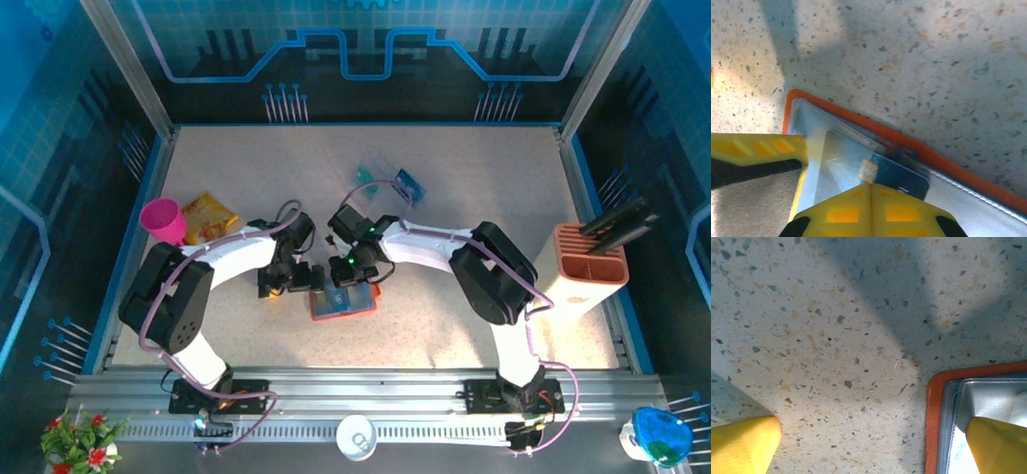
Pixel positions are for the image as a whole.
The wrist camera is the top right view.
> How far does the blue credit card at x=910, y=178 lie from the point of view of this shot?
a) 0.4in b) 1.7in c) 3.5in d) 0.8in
c
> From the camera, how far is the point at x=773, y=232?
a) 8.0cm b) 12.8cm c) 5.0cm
a
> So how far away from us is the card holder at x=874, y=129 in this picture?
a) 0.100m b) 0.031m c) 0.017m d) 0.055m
a
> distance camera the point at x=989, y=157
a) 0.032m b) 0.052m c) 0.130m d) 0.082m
d
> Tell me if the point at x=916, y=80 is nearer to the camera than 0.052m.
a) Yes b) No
b
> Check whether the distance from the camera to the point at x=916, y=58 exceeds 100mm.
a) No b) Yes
a
